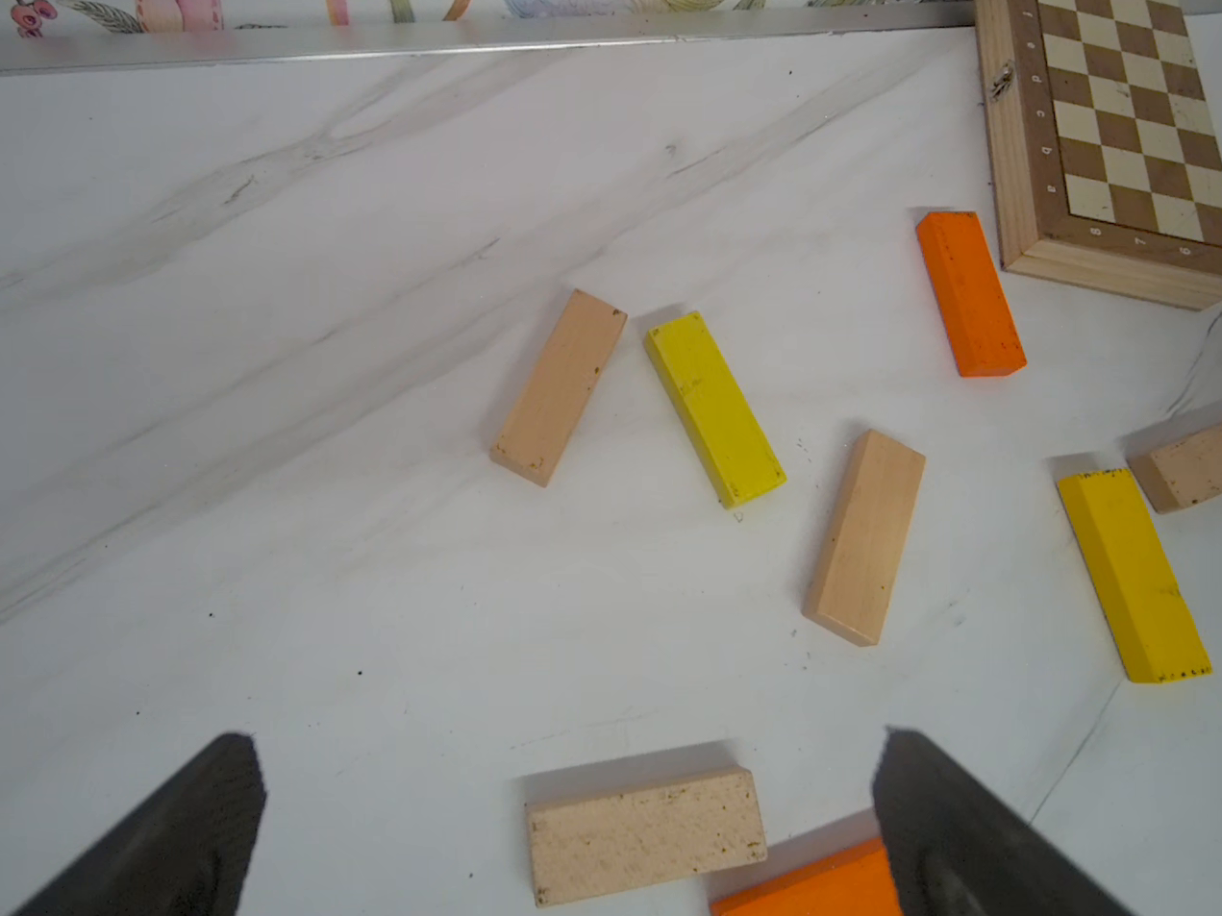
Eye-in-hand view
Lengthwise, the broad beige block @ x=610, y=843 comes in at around 8.7 centimeters.
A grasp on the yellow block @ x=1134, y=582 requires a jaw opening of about 3.6 centimeters.
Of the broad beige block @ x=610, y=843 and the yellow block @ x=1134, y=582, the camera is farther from the yellow block.
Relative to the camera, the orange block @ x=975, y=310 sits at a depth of 33.9 centimeters.
